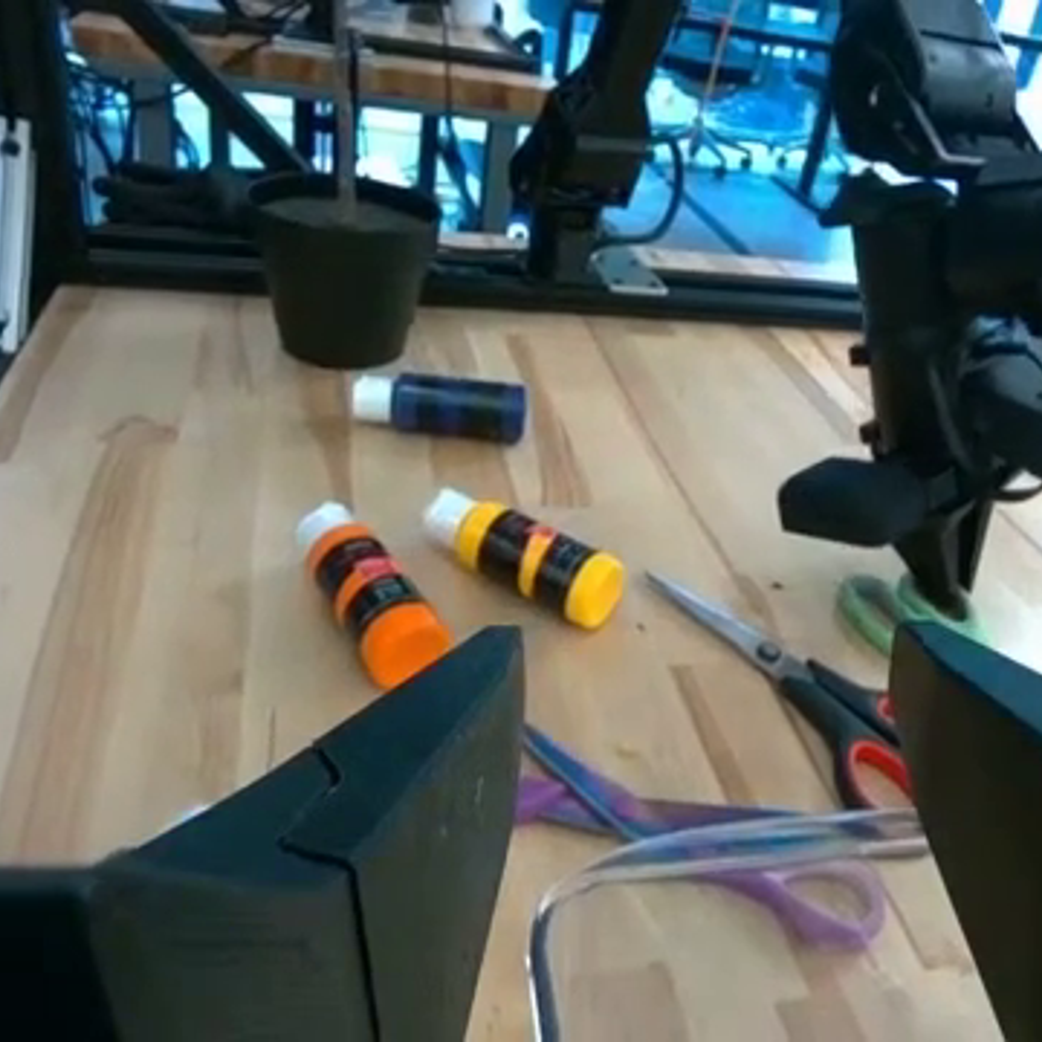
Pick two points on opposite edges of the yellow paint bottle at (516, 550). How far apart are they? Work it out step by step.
Physical span ≈ 10.0 cm
Opposite edges: (428, 507), (617, 601)
Span in the image = √((617 - 428)² + (601 - 507)²) = 211 px
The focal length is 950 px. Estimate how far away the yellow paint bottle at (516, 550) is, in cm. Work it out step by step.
Depth = focal length · physical span / span in the image = 950 · 10.0 / 211 = 45.0 cm
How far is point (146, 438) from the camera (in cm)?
50.2
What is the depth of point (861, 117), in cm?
41.3
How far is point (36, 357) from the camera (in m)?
0.555
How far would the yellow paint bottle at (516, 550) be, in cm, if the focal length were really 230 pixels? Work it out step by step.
Depth = focal length · physical span / span in the image = 230 · 10.0 / 211 = 10.9 cm
